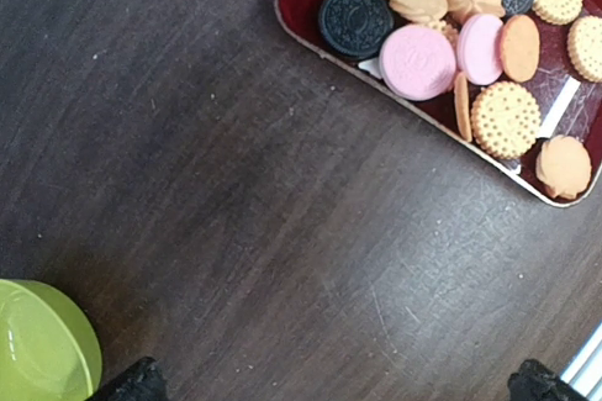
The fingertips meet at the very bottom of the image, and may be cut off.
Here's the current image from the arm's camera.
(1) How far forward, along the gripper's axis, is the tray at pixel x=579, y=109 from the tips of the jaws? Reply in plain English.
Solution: The along-axis distance from the fingertips to the tray at pixel x=579, y=109 works out to 19.1 centimeters.
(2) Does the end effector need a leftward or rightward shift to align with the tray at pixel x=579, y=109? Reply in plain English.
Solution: To center on the tray at pixel x=579, y=109, the arm must translate right.
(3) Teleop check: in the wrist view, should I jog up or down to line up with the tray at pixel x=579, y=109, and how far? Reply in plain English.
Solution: Measured in the wrist cam image, the tray at pixel x=579, y=109's vertical distance from the end effector's aim line is 2.3 centimeters up.
